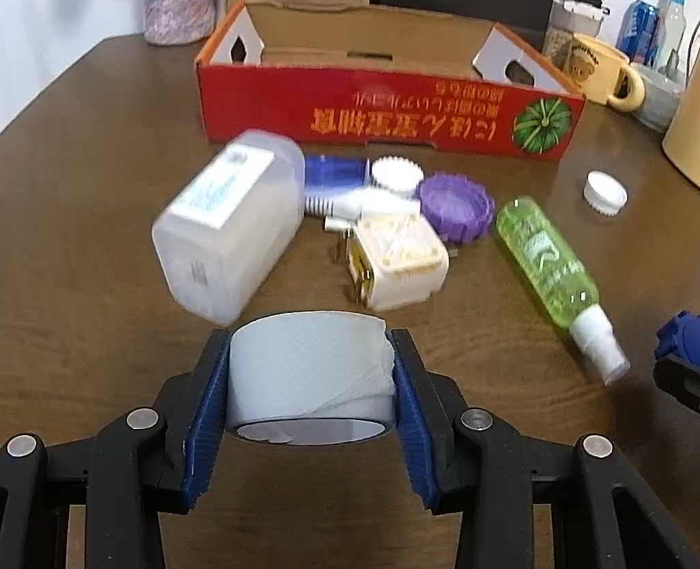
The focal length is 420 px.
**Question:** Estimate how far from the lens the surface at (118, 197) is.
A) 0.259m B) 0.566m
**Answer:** A

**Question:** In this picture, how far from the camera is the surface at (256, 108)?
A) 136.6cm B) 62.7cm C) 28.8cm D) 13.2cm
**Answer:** C

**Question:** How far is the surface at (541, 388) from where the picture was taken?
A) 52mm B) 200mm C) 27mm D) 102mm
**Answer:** B

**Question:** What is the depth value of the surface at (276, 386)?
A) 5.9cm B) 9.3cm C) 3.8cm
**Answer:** B

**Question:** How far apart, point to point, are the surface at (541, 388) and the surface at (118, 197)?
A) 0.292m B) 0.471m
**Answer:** A

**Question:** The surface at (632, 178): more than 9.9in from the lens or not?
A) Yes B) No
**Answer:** A

